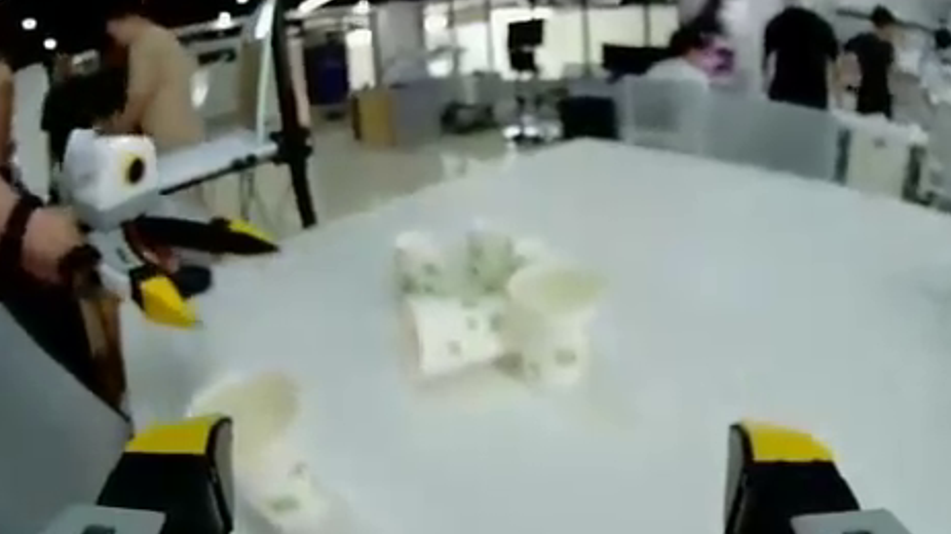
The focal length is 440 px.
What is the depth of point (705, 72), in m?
2.206
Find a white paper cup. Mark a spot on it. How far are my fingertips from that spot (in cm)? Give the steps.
Where the fingertips would meet: at (511, 411), depth ≈ 12.8 cm
White paper cup: at (424, 268), depth ≈ 40.3 cm
Ahead = object depth - fingertip depth = 40.3 - 12.8 = 27.5 cm
Right of the fingertips ≈ -5.9 cm
Down from the fingertips ≈ -2.4 cm
Total distance = √(ahead² + right² + down²) = √(27.5² + (-5.9)² + (-2.4)²) = 28.2 cm
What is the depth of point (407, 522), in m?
0.224
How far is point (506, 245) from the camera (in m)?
0.408
